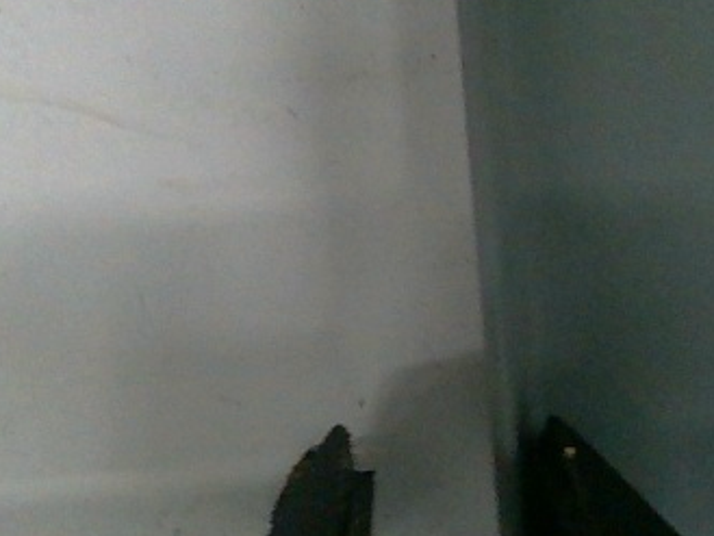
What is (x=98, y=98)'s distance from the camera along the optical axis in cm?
10.5

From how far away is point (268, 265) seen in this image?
10.6 cm

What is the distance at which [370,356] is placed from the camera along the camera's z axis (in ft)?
0.347

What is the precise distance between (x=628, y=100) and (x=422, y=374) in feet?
0.140

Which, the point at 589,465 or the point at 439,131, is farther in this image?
the point at 439,131

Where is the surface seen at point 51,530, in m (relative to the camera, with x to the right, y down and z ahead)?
(-0.035, 0.030, 0.101)

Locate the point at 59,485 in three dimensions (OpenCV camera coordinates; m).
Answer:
(-0.034, 0.025, 0.101)

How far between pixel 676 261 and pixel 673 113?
1.9 centimetres

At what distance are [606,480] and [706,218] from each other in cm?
4.1

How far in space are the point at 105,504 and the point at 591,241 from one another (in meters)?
0.066

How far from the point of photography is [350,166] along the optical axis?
106 mm

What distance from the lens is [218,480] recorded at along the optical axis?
0.105m

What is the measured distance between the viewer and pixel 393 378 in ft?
0.347

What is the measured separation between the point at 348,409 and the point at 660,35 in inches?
2.40

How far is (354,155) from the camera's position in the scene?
0.106 metres

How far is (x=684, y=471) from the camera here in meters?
0.106

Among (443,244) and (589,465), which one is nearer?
(589,465)

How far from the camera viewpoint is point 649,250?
0.108 metres

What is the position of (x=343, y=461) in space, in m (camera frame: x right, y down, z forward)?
(-0.001, 0.020, 0.090)

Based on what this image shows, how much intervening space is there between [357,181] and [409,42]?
1.9cm

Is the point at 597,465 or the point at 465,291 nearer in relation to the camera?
the point at 597,465
